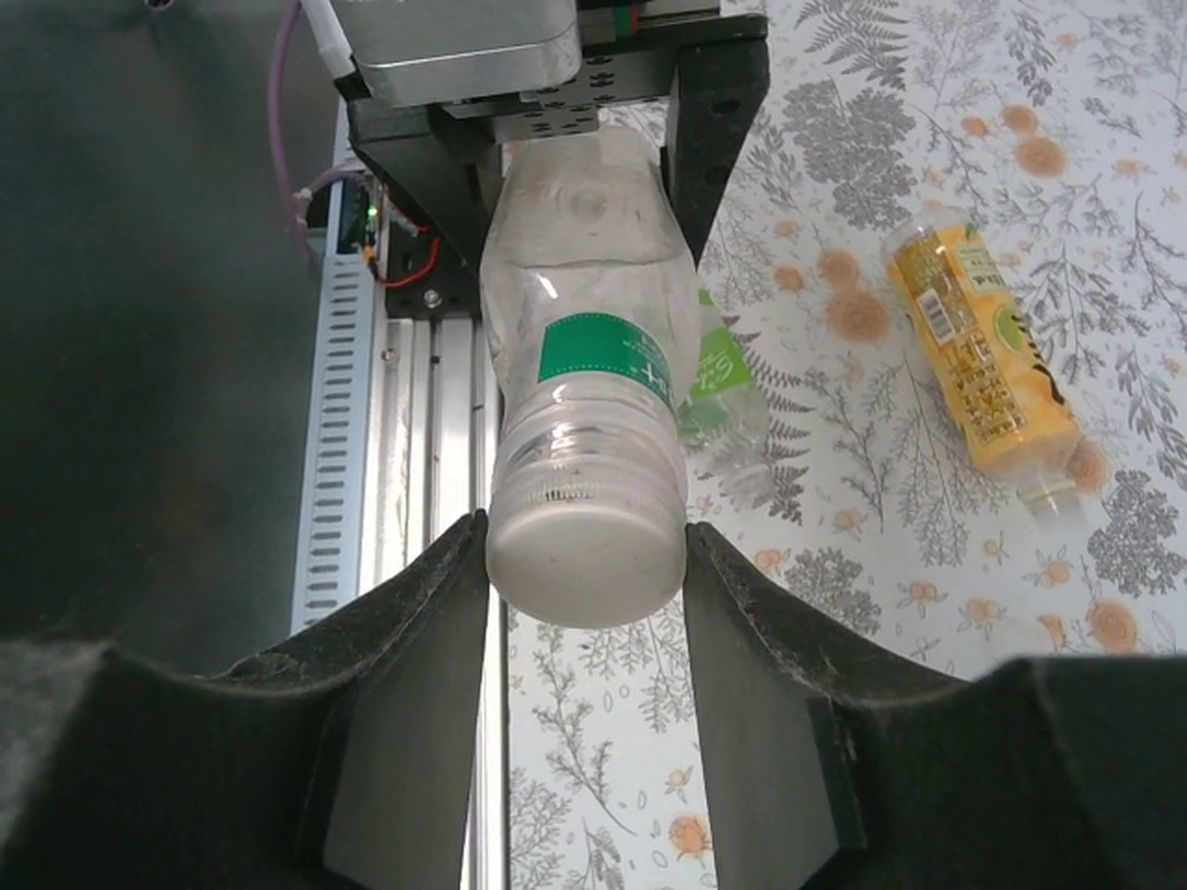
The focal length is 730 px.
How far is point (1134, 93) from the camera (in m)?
0.601
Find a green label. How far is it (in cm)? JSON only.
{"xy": [603, 355], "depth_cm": 16.1}
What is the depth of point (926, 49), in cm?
62.2
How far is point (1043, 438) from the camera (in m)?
0.426
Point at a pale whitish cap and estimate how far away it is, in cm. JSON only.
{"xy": [579, 566], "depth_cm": 13.8}
